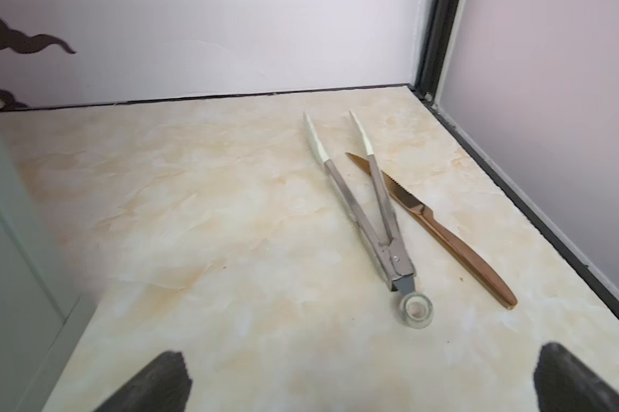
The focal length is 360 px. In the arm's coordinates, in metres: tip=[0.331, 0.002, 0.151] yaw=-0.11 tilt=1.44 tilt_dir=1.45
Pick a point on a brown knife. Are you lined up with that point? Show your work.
Brown knife: at (419, 210)
Going straight down, the gripper lands: below the image
Offset right in the image ≈ 0.072 m
Offset up in the image ≈ 0.212 m
Image right, in the arm's axes = (cos(yaw), sin(yaw)) = (cos(-0.11), sin(-0.11)) = (0.994, -0.110)
Image up, in the arm's axes = (-sin(yaw), cos(yaw)) = (0.110, 0.994)
Move = offset right * image right + offset up * image up = 0.072 * (0.994, -0.110) + 0.212 * (0.110, 0.994) = (0.095, 0.203) m
Goal = tip + move = (0.331, 0.002) + (0.095, 0.203) = (0.426, 0.205) m
Length of the move = sqrt(0.095^2 + 0.203^2) = 0.224 m
Lined up (within 0.02 m)? 0.224 >= 0.02, so no
